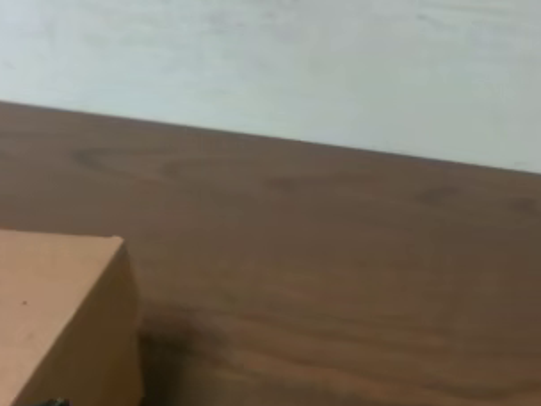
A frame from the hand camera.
The spot at pixel (372, 34) sits 56 cm from the camera.
The 3D distance between the spot at pixel (16, 355) and the spot at pixel (280, 308) comes to 20 cm.
Between the spot at pixel (516, 175) and the spot at pixel (524, 405), the object deeper in the scene is the spot at pixel (516, 175).
The distance from the camera to the spot at pixel (280, 308) is 39 cm.
The Euclidean distance from the spot at pixel (212, 246) to the spot at pixel (372, 34) measures 26 cm.
The spot at pixel (212, 246) is at a depth of 45 cm.
The spot at pixel (516, 175) and the spot at pixel (340, 198) sit about 20 cm from each other.
